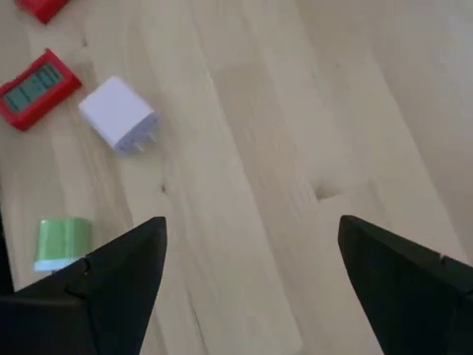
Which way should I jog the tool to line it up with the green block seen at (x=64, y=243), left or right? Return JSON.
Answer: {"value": "left"}
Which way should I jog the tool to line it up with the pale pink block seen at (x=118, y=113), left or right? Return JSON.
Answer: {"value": "left"}
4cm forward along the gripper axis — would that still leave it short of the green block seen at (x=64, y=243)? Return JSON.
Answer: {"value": true}
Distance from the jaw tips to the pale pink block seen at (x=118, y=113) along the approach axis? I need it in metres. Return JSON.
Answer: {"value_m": 0.14}
